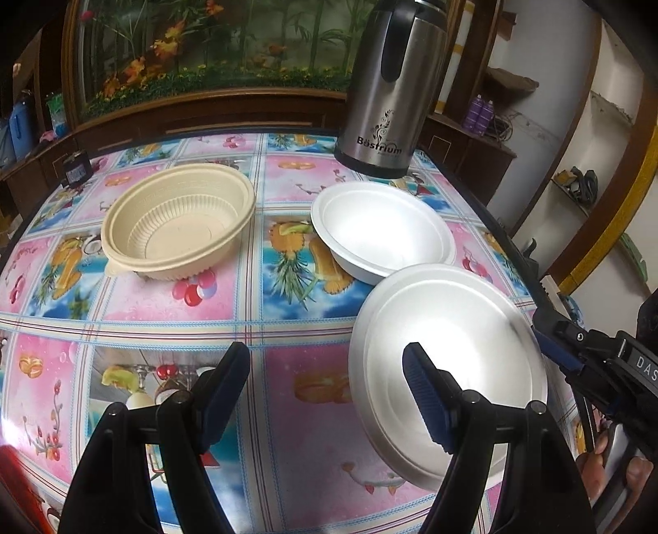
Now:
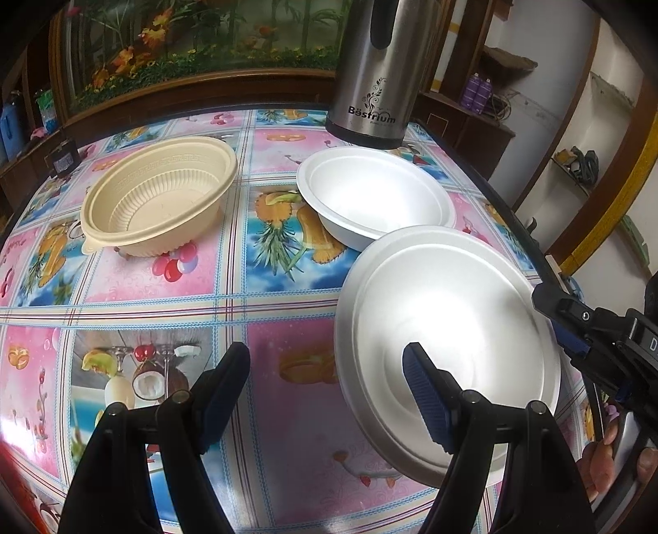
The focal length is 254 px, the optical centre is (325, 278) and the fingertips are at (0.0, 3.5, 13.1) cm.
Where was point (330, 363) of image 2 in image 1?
[340, 385]
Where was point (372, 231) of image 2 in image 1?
[382, 269]
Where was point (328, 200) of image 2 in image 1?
[339, 235]
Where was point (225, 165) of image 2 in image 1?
[244, 198]
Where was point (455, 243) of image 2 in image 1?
[455, 279]
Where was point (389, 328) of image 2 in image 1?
[394, 352]
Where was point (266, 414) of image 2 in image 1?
[282, 430]
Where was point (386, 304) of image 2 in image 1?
[393, 332]
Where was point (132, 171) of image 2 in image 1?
[149, 193]
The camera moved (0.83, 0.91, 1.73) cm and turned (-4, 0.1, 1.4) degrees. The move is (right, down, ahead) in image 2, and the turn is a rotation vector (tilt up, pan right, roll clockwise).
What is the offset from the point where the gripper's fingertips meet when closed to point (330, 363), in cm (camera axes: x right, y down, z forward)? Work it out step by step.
In image 1: (340, 385)
Lens distortion: too large to triangulate
Depth ≈ 14.4 cm
Right of the camera ≈ 0.3 cm
Down from the camera ≈ 5.0 cm
Offset = (right, down, depth) − fingertips = (0.3, 5.0, 14.4) − (0.0, 3.5, 13.1) = (0.3, 1.5, 1.3) cm
If I closed now, would that point be between the fingertips? no
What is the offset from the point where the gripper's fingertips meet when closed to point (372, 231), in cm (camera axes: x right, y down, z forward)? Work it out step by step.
In image 1: (382, 269)
Lens distortion: small
Without the rotation = (382, 269) rotated by (4, -0.1, -1.4) degrees = (381, 250)
Disparity in y = 250 − 231 = 19 px
Pixels from centre = 250 − 278 = -28 px
Depth = (focal length × move down − pixels from centre × move ahead) / disparity = (254 × 0.91 − (-28) × 1.73) / 19 = (231.14 − (-48.44)) / 19 = 279.58 / 19 = 14.7 cm
Right of the camera = (x − centre x) × depth / focal length = (372 − 325) × 14.7 / 254 = 2.7 cm
Down from the camera = (y − centre y) × depth / focal length = (231 − 278) × 14.7 / 254 = -2.7 cm
Offset = (right, down, depth) − fingertips = (2.7, -2.7, 14.7) − (0.0, 3.5, 13.1) = (2.7, -6.2, 1.6) cm
If I closed now, would that point be between the fingertips? no
